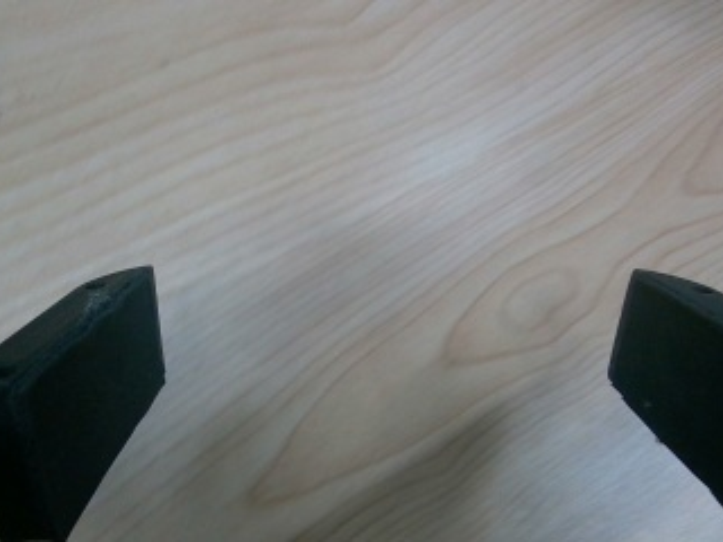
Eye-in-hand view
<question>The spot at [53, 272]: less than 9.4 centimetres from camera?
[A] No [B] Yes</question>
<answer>[A]</answer>
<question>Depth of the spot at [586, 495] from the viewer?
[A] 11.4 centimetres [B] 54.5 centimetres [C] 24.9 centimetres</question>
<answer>[A]</answer>
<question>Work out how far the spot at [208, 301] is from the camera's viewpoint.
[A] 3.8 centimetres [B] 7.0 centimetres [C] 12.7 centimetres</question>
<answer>[C]</answer>
